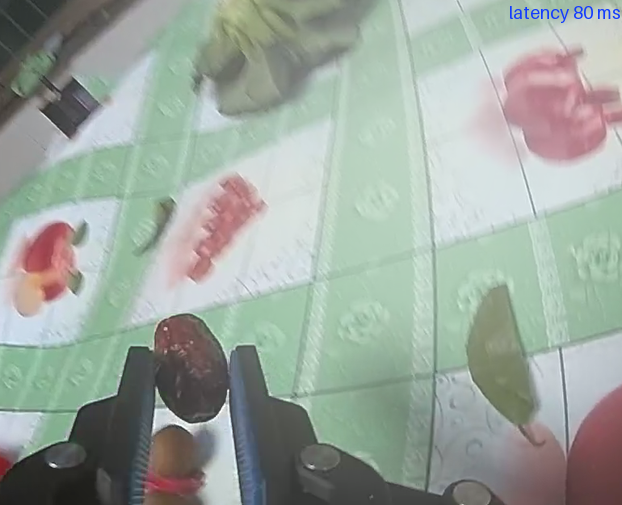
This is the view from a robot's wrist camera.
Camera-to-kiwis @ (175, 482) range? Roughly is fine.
187 millimetres
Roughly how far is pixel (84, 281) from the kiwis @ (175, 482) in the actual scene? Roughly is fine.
229 millimetres
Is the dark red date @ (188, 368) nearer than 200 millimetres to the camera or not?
Yes
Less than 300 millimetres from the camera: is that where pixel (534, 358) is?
Yes
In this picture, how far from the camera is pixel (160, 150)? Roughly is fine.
412 millimetres
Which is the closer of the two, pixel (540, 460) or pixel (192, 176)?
Pixel (540, 460)
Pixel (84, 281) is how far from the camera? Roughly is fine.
364 millimetres
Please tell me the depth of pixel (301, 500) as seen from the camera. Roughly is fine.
75 millimetres
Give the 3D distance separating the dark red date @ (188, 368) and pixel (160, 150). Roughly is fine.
328 millimetres
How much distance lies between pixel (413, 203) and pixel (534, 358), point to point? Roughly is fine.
99 millimetres
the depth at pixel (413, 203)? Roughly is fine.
230 millimetres
